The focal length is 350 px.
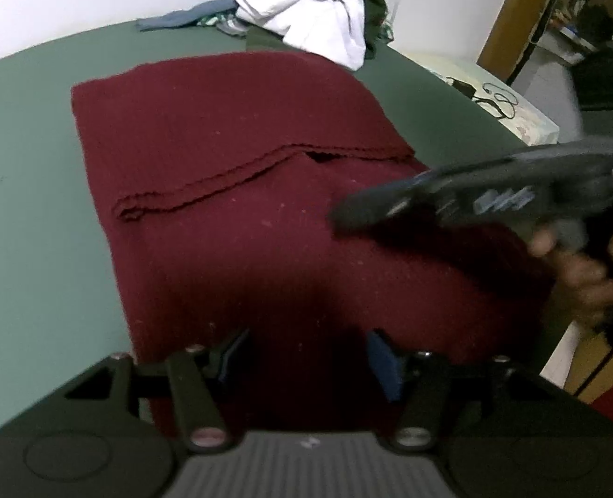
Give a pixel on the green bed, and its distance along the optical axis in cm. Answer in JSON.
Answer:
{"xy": [17, 230], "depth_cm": 19.5}

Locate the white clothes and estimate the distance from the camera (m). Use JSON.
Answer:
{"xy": [312, 1], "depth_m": 0.442}

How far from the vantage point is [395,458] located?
0.05m

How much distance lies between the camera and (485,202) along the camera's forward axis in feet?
0.40

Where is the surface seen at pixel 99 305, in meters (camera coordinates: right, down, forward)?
(-0.124, 0.033, 0.180)

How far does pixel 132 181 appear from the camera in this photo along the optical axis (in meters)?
0.20

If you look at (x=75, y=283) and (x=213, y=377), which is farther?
(x=75, y=283)

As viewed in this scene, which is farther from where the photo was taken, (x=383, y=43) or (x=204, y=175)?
(x=383, y=43)

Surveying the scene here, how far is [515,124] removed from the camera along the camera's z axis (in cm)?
87.0

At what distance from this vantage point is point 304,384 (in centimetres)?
15.5

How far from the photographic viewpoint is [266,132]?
0.25 metres

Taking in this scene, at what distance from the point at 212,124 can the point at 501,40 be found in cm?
162.1

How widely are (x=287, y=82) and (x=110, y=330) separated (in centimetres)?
25.2

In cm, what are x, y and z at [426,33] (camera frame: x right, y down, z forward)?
(41.6, -75.6, 99.4)

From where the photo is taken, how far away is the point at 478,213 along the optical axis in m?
0.12

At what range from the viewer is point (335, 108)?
0.29 meters

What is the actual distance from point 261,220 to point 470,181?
0.12 meters

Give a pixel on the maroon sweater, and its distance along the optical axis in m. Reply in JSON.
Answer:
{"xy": [228, 165], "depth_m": 0.224}

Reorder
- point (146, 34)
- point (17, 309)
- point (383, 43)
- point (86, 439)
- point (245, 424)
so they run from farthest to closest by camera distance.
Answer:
point (383, 43), point (146, 34), point (17, 309), point (245, 424), point (86, 439)

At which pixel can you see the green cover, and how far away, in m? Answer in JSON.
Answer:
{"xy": [22, 202], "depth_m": 0.211}

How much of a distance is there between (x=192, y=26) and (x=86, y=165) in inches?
18.02
